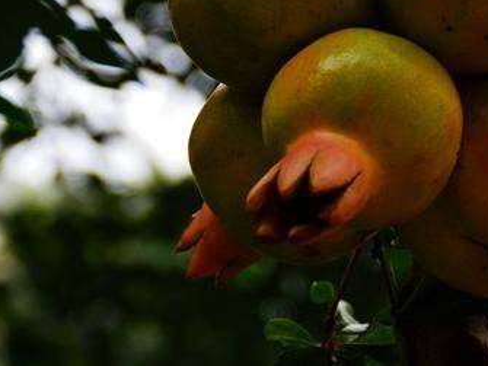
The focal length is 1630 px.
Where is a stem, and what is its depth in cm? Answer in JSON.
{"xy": [337, 299], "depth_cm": 65.1}
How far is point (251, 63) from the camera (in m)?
0.56
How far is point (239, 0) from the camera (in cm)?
54.7
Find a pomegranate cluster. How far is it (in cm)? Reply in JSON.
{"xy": [386, 86], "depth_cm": 52.2}
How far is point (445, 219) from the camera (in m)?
0.56
